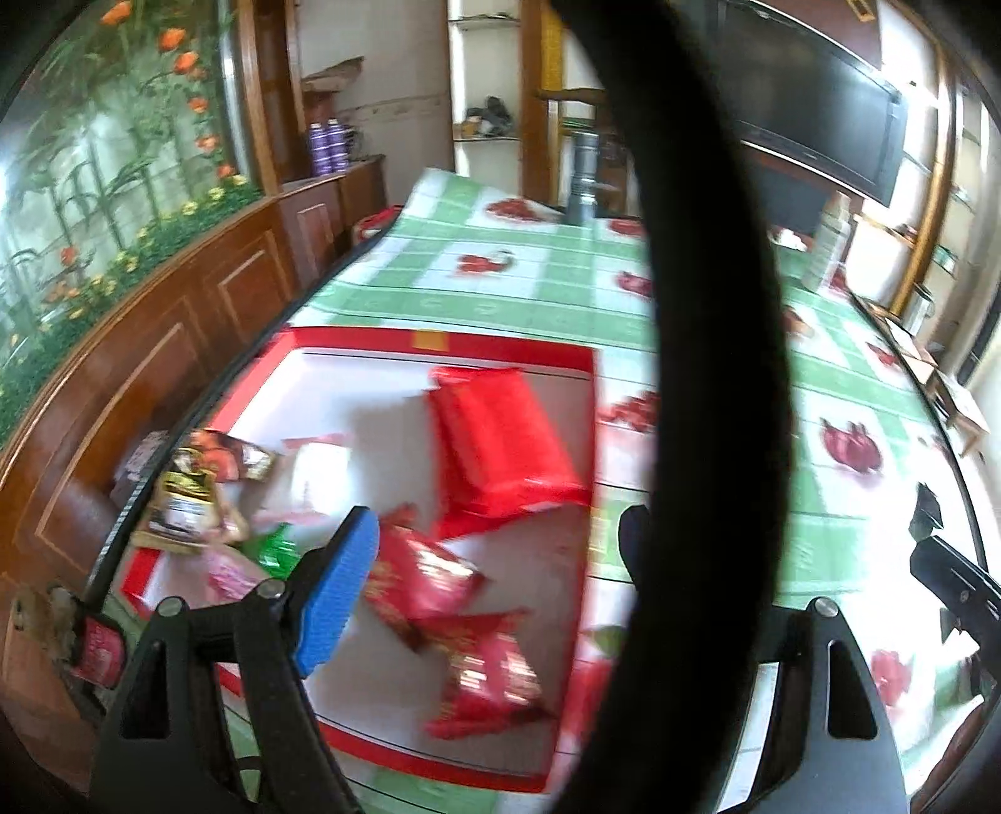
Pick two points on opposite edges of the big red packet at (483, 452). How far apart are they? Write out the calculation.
Real size ≈ 7.4 cm
Opposite edges: (435, 454), (567, 451)
Apparent size = √((567 - 435)² + (454 - 451)²) = 132 px
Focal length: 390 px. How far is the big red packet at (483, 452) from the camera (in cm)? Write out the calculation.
Depth = focal length · real size / apparent size = 390 · 7.4 / 132 = 21.9 cm
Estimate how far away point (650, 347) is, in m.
0.32
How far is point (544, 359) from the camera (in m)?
0.27
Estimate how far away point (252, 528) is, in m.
0.19
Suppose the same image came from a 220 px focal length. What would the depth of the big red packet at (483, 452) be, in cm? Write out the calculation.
Depth = focal length · real size / apparent size = 220 · 7.4 / 132 = 12.3 cm
